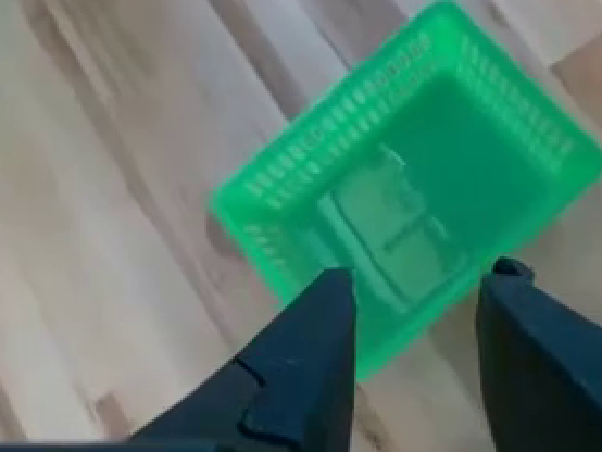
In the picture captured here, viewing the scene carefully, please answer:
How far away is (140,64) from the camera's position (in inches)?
17.05

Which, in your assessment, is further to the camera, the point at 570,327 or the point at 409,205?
the point at 409,205

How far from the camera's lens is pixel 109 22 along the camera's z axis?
443 mm

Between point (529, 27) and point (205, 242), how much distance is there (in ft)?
0.711

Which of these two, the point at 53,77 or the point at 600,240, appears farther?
the point at 53,77

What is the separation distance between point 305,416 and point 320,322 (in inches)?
0.88

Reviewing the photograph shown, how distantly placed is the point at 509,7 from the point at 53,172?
0.938 ft

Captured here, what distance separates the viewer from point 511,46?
0.376m

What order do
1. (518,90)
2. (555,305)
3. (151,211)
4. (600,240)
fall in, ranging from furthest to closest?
(151,211) > (600,240) > (518,90) > (555,305)

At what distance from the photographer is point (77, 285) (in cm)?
42.3

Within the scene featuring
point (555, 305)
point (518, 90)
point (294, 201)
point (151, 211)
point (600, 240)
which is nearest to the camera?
point (555, 305)

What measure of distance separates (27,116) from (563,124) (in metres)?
0.321

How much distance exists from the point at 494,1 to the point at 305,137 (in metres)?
0.137

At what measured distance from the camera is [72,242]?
428 mm

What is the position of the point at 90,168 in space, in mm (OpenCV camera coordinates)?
(-126, -35, 432)

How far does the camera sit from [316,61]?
0.404 m

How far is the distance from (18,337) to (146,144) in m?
0.134

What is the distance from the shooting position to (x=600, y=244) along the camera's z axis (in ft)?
1.154

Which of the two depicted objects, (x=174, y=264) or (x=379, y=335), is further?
(x=174, y=264)

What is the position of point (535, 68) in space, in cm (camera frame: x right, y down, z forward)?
(12.8, -8.6, 37.1)

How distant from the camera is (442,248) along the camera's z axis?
0.370 m

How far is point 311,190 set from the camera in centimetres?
38.9

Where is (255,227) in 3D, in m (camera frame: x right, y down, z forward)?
(-0.022, 0.000, 0.361)
